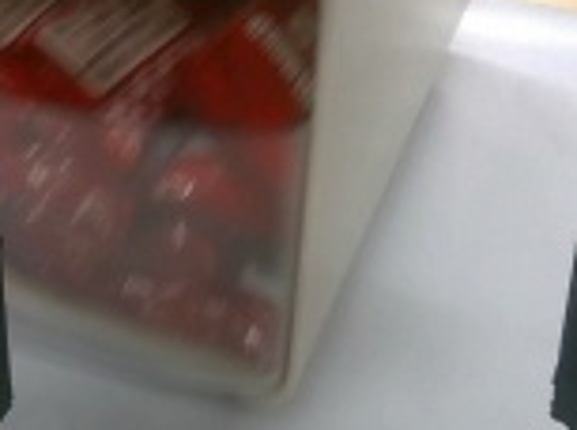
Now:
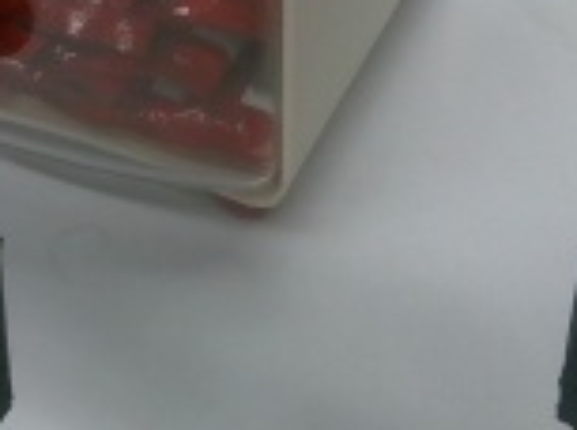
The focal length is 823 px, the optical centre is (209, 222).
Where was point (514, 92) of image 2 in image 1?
[535, 230]
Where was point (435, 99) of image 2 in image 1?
[447, 238]
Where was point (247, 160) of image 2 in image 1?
[249, 358]
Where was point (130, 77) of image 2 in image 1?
[107, 253]
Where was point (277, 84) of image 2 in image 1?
[289, 281]
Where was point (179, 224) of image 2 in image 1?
[159, 399]
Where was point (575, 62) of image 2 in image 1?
out of view
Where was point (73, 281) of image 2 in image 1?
out of view
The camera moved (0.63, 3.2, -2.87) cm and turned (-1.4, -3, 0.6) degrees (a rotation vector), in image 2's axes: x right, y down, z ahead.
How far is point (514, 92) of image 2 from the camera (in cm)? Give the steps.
In image 1: (535, 230)
Lens distortion: small
Without the rotation = (535, 230) rotated by (1.4, 3, -0.6) degrees = (586, 206)
Disparity in y = 206 - 92 = 114 px
Pixels from centre = 206 - 222 = -16 px
Depth = (focal length · move down - pixels from centre · move ahead) / disparity = (823 · 3.2 - (-16) · (-2.87)) / 114 = (2633.6 - 45.92) / 114 = 2587.68 / 114 = 22.7 cm
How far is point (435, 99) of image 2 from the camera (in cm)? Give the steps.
In image 1: (447, 238)
Lens distortion: small
Without the rotation = (447, 238) rotated by (1.4, 3, -0.6) degrees = (494, 215)
Disparity in y = 215 - 99 = 116 px
Pixels from centre = 215 - 222 = -7 px
Depth = (focal length · move down - pixels from centre · move ahead) / disparity = (823 · 3.2 - (-7) · (-2.87)) / 116 = (2633.6 - 20.09) / 116 = 2613.51 / 116 = 22.5 cm
